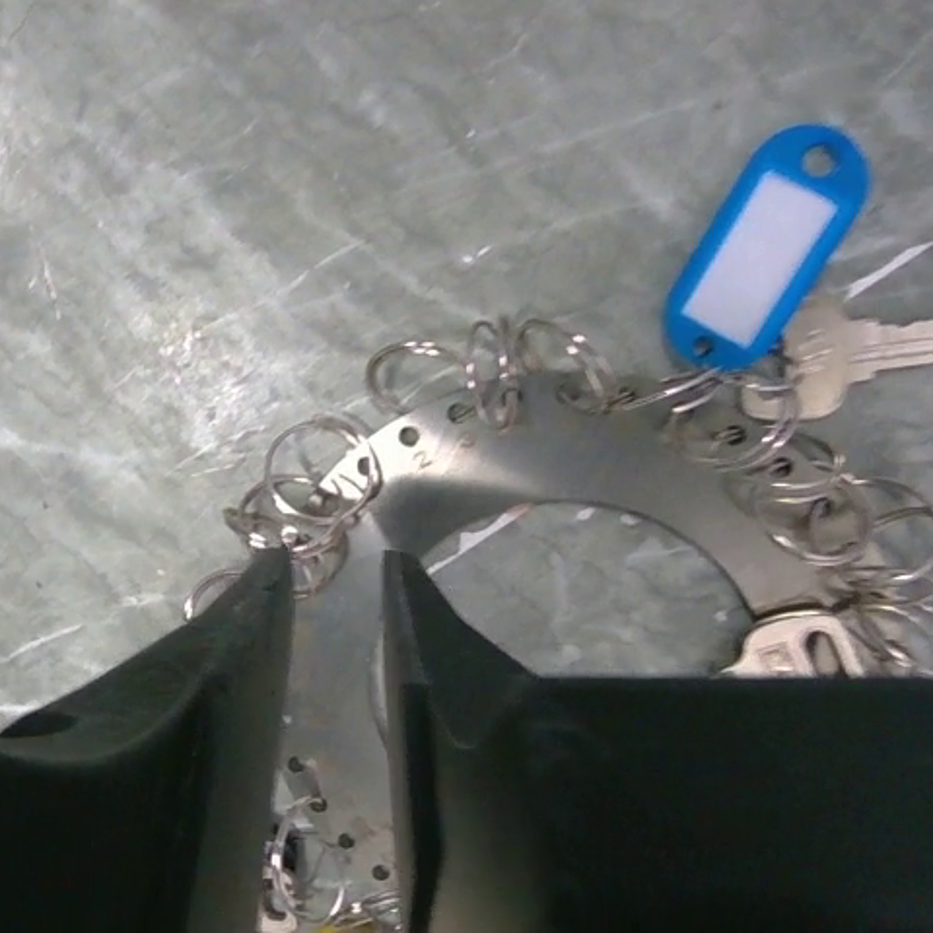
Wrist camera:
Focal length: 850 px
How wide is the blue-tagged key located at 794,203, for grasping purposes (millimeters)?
~22 millimeters.

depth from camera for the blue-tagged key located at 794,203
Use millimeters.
~156 millimeters.

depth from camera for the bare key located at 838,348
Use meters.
~0.164 meters.

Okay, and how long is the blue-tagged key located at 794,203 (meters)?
~0.049 meters.

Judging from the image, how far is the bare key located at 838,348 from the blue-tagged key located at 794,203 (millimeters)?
~30 millimeters.

